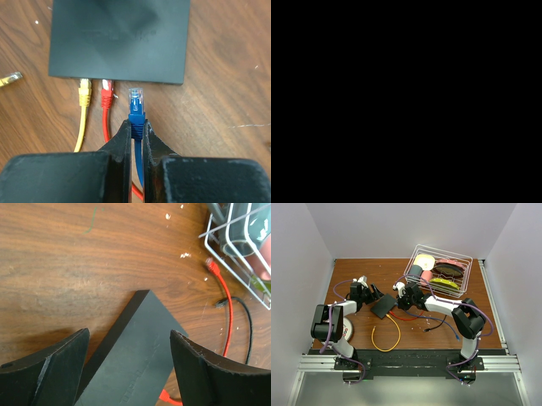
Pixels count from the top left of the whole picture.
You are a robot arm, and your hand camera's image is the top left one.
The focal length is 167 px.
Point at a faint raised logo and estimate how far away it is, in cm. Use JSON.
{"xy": [116, 36], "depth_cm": 18.5}
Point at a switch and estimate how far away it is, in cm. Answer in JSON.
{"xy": [120, 25], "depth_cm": 18.4}
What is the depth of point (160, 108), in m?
0.204
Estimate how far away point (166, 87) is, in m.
0.202
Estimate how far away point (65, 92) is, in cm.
22.3
